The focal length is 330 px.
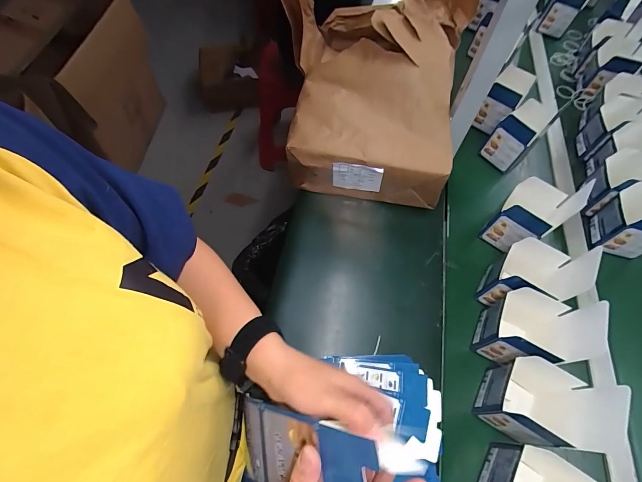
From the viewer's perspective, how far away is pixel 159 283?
23.5 cm

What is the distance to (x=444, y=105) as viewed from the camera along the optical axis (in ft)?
2.15

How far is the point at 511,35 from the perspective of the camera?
1.618 ft

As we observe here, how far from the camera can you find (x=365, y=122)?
2.146 ft

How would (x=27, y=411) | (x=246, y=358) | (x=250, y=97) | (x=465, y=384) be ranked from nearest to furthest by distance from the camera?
(x=27, y=411) → (x=246, y=358) → (x=465, y=384) → (x=250, y=97)

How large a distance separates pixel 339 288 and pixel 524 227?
348mm

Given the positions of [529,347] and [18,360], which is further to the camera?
[529,347]

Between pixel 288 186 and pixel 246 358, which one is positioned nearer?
pixel 246 358

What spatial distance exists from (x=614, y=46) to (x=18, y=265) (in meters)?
1.18

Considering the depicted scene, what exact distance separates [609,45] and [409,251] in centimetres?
73.8

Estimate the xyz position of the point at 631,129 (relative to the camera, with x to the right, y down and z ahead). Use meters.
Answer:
(0.632, -0.227, 0.679)

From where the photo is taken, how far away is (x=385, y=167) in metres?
0.61

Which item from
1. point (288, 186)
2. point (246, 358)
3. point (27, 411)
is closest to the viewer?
point (27, 411)

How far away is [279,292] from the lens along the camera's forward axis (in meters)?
0.62

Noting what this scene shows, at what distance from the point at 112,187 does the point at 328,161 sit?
1.415 feet

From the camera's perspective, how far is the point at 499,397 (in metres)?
0.48

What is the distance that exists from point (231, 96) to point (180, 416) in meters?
1.95

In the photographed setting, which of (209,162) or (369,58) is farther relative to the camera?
(209,162)

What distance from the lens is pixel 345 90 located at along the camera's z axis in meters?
0.71

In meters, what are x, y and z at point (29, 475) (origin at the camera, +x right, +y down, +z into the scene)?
(-0.135, 0.109, 0.155)

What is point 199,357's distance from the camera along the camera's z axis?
24.5 cm

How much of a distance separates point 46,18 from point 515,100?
1.69m

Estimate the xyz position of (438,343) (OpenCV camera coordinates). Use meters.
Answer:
(0.202, 0.176, 0.571)
